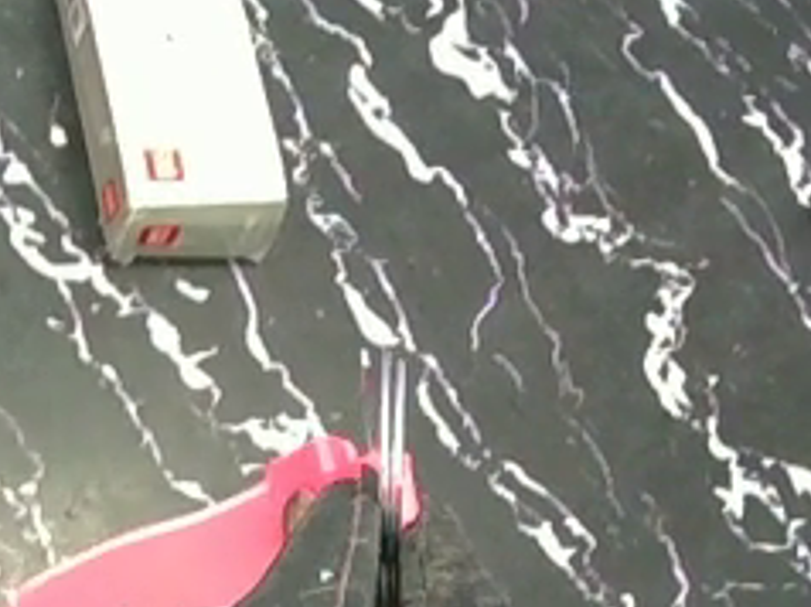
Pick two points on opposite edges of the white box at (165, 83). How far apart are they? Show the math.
Real span ≈ 5.9 cm
Endpoints: (80, 102), (256, 65)
Apparent span = √((256 - 80)² + (102 - 65)²) = 180 px
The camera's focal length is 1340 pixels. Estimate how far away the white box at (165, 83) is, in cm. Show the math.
Depth = focal length × real span / apparent span = 1340 × 5.9 / 180 = 43.9 cm
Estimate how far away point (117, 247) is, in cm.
42.5
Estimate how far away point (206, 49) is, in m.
0.439
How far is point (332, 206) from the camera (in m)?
0.480
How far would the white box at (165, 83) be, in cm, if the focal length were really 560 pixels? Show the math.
Depth = focal length × real span / apparent span = 560 × 5.9 / 180 = 18.4 cm
